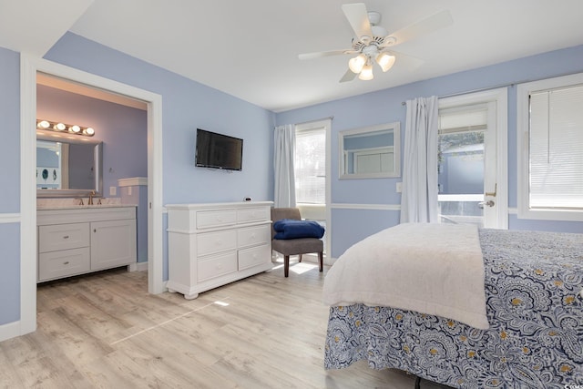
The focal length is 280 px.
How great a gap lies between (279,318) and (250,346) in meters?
0.48

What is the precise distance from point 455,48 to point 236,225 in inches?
116

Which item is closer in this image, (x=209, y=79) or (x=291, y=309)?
(x=291, y=309)

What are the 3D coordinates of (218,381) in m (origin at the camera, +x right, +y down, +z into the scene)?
(-0.42, 1.06, 1.56)

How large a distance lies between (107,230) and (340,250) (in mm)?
3204

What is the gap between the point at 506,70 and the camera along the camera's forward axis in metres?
2.94

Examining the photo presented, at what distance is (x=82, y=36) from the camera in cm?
242

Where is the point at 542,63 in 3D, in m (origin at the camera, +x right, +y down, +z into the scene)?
(2.53, -1.32, 2.77)

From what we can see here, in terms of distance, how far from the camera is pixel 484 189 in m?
3.14

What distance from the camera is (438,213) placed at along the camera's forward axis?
132 inches

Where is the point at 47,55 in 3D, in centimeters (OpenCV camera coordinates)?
(-199, -114, 225)

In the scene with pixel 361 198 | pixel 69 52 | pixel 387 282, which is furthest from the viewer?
pixel 361 198

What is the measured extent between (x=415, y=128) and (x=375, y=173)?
0.76 meters

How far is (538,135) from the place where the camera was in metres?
2.83

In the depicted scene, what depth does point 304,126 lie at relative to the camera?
445 cm

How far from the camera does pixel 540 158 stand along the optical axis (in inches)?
111

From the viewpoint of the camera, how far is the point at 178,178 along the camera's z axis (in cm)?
322

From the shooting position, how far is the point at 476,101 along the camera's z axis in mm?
3129

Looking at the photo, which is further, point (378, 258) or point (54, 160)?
point (54, 160)

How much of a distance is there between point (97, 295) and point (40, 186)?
1.78 m

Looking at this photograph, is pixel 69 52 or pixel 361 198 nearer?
pixel 69 52

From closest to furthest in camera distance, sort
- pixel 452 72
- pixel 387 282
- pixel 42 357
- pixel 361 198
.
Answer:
pixel 387 282 → pixel 42 357 → pixel 452 72 → pixel 361 198

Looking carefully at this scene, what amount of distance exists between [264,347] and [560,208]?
10.3 feet
